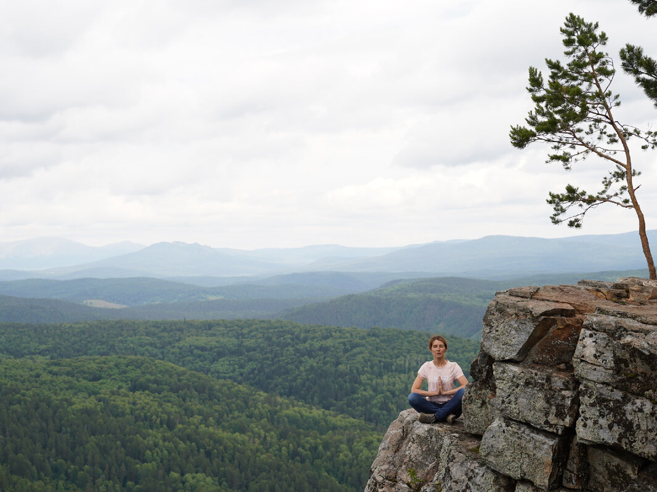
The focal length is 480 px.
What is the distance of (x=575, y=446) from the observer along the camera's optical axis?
12538 millimetres

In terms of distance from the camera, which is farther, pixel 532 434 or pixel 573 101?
pixel 573 101

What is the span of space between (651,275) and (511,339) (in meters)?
13.0

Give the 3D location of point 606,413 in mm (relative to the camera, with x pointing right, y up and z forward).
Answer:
(6811, -4098, 11782)

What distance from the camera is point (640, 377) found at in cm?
1144

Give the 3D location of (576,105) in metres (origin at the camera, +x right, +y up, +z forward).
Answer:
(12.13, 6.87, 23.53)

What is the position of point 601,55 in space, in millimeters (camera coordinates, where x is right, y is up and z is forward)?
(13266, 9262, 23358)

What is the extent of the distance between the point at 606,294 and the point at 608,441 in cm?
694

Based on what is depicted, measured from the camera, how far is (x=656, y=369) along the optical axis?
1118 cm

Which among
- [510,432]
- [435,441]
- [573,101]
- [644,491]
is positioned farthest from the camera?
[573,101]

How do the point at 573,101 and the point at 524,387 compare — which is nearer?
the point at 524,387

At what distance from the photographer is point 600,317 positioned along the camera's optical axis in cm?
1260

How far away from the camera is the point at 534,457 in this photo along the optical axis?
42.2 feet

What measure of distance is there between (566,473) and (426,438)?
5053mm

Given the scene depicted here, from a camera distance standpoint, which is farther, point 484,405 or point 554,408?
point 484,405

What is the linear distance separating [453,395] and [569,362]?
179 inches

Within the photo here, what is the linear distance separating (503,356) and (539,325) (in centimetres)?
141

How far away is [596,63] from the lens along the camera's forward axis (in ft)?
78.0

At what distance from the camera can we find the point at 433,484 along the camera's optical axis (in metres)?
15.1

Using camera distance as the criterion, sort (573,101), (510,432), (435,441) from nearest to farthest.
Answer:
(510,432) → (435,441) → (573,101)

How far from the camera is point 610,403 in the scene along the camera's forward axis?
38.7 ft

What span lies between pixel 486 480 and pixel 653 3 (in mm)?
21165

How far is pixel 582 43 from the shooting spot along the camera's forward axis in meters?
23.5
